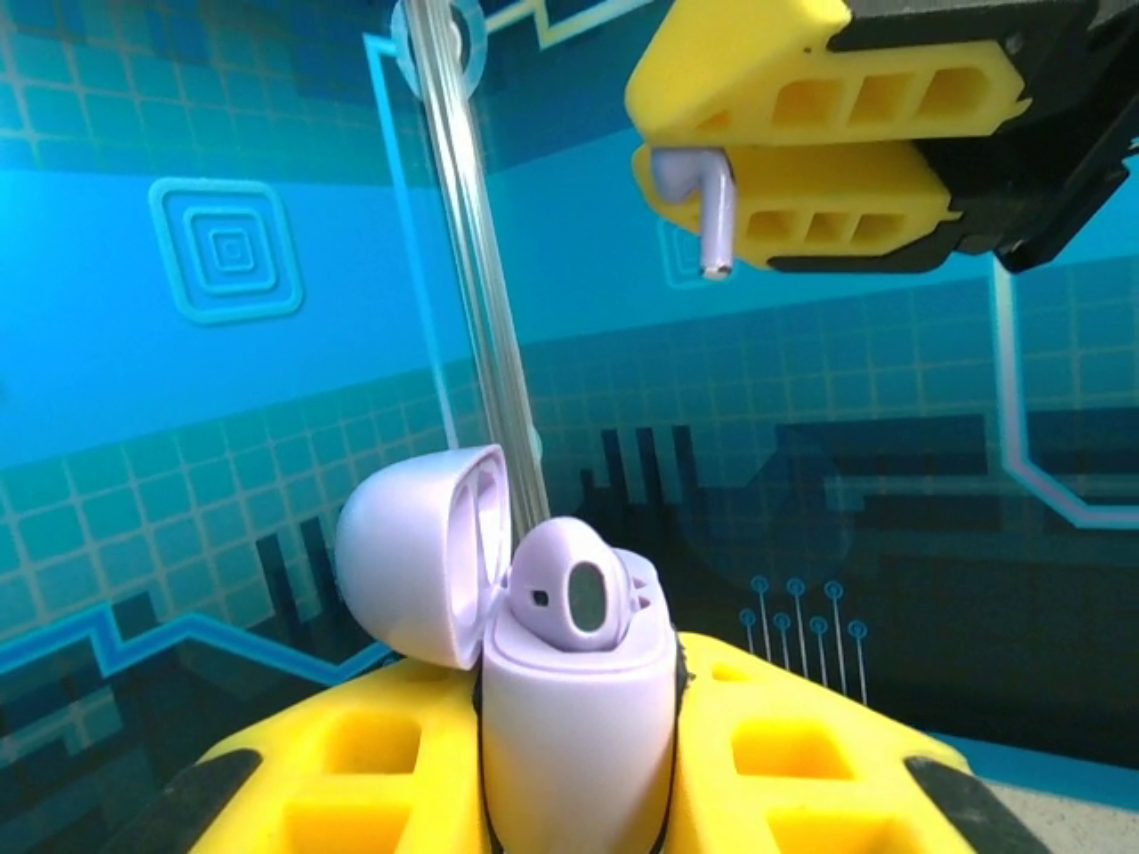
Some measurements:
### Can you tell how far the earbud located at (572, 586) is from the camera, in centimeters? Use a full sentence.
The earbud located at (572, 586) appears at a camera distance of 6.8 cm.

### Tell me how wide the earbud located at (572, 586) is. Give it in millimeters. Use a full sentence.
The true width of the earbud located at (572, 586) is 13 mm.

